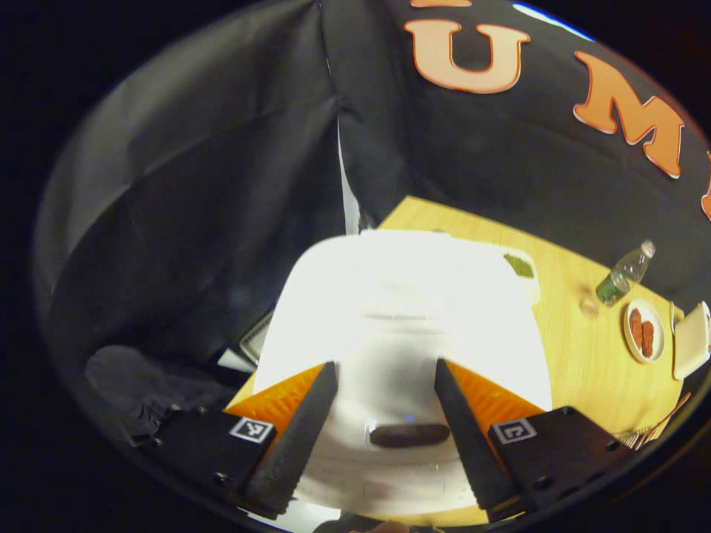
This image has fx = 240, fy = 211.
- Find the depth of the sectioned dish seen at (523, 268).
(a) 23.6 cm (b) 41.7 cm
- b
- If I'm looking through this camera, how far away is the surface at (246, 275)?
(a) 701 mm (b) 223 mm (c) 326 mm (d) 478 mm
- a
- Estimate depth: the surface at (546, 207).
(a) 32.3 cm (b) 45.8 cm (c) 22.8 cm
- b
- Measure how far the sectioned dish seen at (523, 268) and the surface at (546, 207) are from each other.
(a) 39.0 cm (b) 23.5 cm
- b
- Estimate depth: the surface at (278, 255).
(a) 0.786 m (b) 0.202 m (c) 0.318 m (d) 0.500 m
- a
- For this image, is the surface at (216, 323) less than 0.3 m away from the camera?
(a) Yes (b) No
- b
